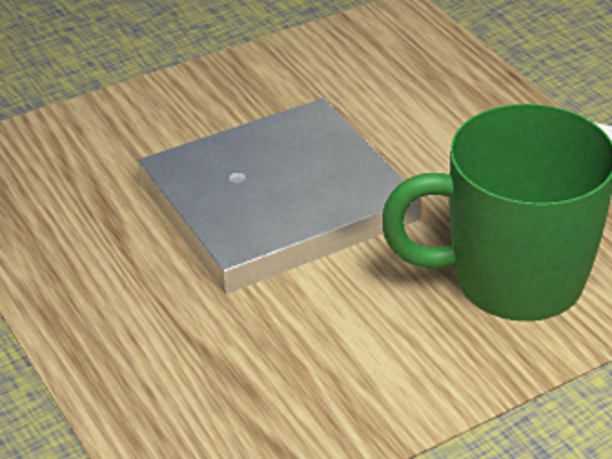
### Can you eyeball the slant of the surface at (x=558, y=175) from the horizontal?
86 deg.

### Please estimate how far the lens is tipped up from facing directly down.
50 deg.

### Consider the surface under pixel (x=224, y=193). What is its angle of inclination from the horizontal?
0 deg.

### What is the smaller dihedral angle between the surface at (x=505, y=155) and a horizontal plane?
87 deg.

